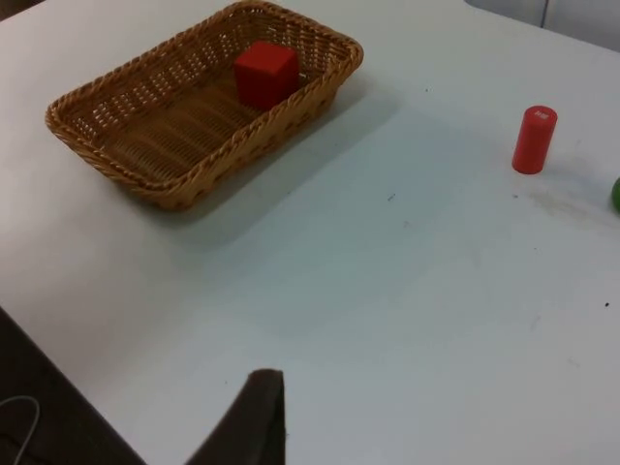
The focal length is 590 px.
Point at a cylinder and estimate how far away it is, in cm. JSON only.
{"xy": [533, 140], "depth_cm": 54.0}
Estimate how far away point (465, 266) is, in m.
0.500
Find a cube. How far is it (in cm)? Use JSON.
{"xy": [263, 73], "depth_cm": 59.9}
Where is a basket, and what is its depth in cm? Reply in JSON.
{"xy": [266, 134], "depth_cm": 57.6}
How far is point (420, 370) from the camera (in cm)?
43.8
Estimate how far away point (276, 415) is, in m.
0.093
